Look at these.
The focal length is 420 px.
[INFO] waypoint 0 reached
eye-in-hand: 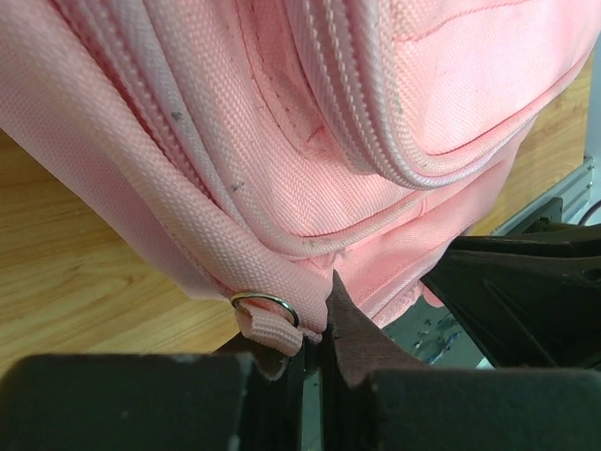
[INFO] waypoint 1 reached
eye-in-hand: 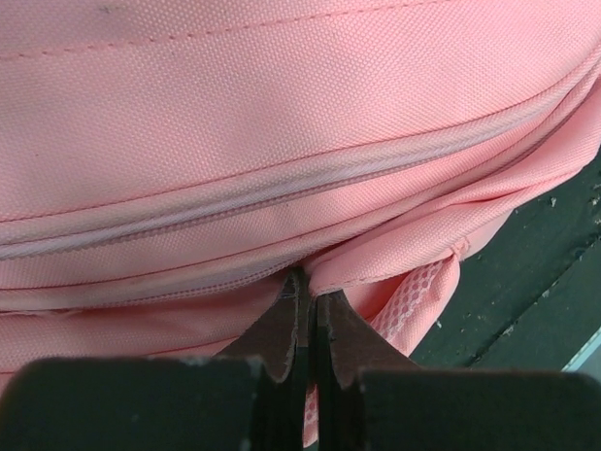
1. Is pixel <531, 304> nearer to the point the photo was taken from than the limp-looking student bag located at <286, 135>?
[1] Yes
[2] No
[2] No
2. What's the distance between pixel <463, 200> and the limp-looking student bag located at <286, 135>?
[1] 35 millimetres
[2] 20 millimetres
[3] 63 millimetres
[3] 63 millimetres
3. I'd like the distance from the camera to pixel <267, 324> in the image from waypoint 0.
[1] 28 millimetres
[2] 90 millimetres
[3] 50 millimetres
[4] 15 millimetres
[2] 90 millimetres
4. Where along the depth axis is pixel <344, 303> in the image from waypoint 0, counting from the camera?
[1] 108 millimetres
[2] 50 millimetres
[1] 108 millimetres
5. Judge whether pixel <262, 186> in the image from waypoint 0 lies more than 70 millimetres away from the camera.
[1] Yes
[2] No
[1] Yes
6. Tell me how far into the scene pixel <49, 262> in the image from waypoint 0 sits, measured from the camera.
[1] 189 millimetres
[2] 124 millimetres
[2] 124 millimetres
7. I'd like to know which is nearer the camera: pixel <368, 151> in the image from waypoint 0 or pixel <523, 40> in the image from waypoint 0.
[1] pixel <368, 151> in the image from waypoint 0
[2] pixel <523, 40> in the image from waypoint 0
[1] pixel <368, 151> in the image from waypoint 0
